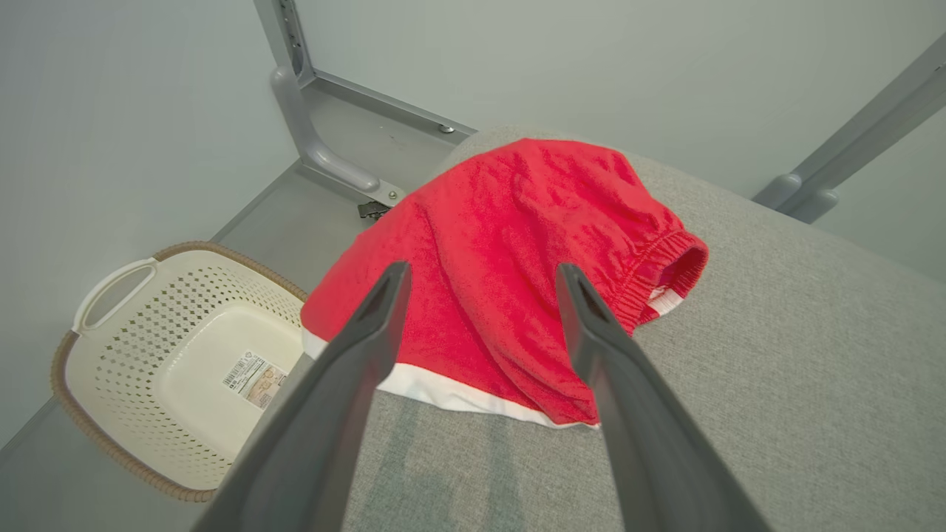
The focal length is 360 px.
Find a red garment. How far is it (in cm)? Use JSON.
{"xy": [517, 281], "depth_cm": 23.4}
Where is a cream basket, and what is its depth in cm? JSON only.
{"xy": [97, 348], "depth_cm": 43.4}
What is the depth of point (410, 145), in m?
0.826
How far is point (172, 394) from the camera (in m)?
0.524
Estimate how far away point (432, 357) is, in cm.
22.7
